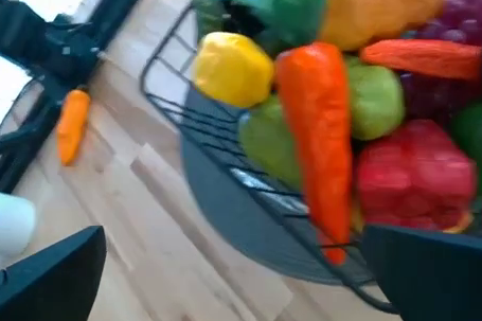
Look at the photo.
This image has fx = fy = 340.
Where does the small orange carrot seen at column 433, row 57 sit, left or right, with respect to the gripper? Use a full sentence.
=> Compared with the jaws, the small orange carrot seen at column 433, row 57 is off to the right.
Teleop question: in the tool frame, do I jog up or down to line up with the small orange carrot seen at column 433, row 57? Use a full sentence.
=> In the end effector's frame, the vertical direction toward the small orange carrot seen at column 433, row 57 is up.
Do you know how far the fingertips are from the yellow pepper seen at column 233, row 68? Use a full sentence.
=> Distance from the claw tips to the yellow pepper seen at column 233, row 68 is estimated at 0.16 metres.
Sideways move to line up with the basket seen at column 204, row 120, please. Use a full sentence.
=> In the left-right direction, the basket is displaced from the claw by 0.01 metres to the left.
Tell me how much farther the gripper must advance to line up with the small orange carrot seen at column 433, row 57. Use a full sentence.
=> In the gripper's forward direction, the gap from the tips to the small orange carrot seen at column 433, row 57 measures 0.12 metres.
